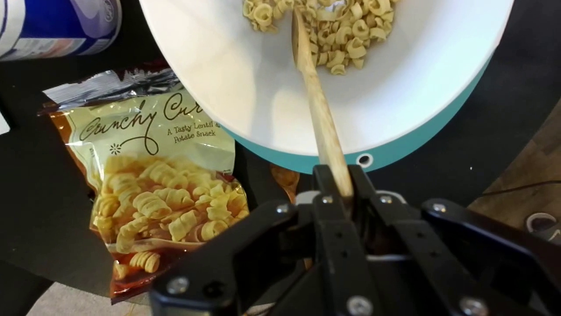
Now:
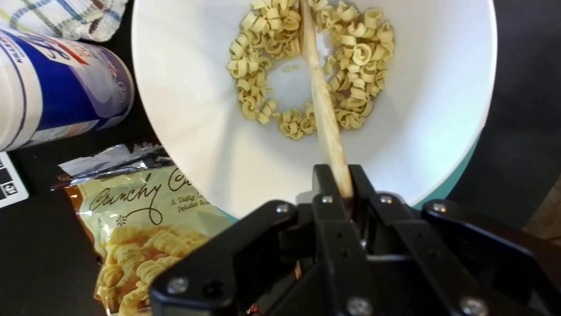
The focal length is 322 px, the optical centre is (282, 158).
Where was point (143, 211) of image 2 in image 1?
[138, 139]
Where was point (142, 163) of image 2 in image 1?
[133, 92]
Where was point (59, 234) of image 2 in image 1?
[46, 169]
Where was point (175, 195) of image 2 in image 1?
[171, 124]
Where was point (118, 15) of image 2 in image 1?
out of view
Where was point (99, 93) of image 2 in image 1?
[85, 6]
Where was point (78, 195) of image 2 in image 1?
[65, 127]
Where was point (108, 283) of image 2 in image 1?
[104, 213]
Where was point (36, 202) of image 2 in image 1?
[19, 138]
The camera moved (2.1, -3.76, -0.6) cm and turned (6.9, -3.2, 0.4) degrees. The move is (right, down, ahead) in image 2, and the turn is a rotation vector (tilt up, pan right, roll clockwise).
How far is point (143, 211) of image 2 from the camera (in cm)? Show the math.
Match in image 1: (138, 139)
Lens distortion: small
Without the rotation = (138, 139) rotated by (-6.9, 3.2, -0.4) degrees = (159, 179)
Parallax in y = 179 - 211 = -32 px
Pixels from centre = 179 - 158 = 21 px
Depth = (focal length * move down - pixels from centre * move ahead) / parallax = (322 * (-3.76) - 21 * (-0.6)) / (-32) = (-1210.72 - (-12.6)) / (-32) = -1198.12 / (-32) = 37.4 cm
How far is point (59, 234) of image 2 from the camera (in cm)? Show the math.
Match in image 1: (46, 169)
Lens distortion: small
Without the rotation = (46, 169) rotated by (-6.9, 3.2, -0.4) degrees = (70, 209)
Parallax in y = 209 - 234 = -25 px
Pixels from centre = 209 - 158 = 51 px
Depth = (focal length * move down - pixels from centre * move ahead) / parallax = (322 * (-3.76) - 51 * (-0.6)) / (-25) = (-1210.72 - (-30.6)) / (-25) = -1180.12 / (-25) = 47.2 cm
